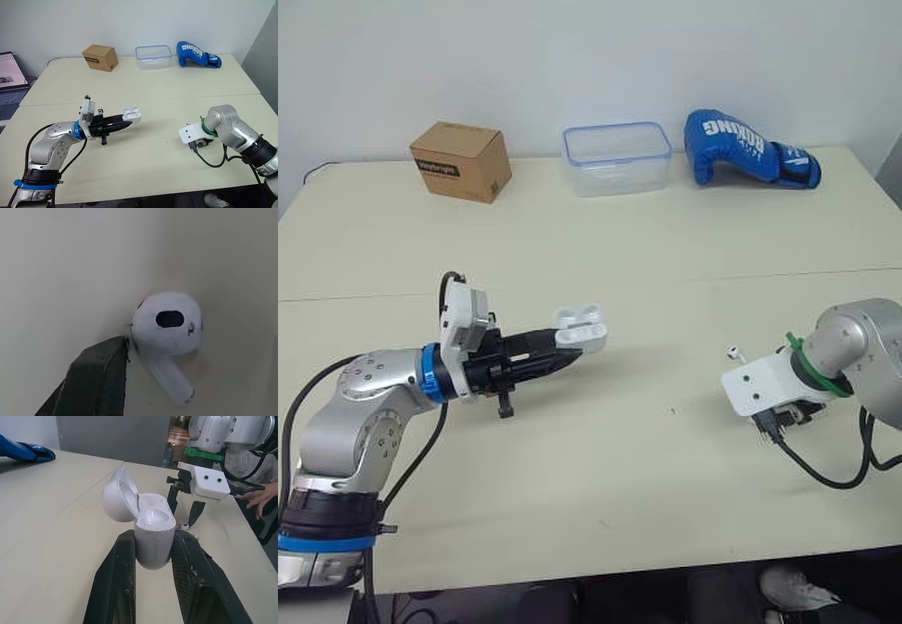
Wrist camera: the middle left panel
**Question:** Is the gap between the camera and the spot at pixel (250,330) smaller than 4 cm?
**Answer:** No.

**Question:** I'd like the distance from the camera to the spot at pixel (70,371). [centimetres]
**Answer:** 8.3

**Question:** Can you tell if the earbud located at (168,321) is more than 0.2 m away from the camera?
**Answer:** No.

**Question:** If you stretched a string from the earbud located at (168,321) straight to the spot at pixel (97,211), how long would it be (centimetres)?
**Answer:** 3.1

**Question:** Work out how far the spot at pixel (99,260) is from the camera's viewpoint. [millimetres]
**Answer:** 97

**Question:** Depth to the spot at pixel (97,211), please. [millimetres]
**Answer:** 94

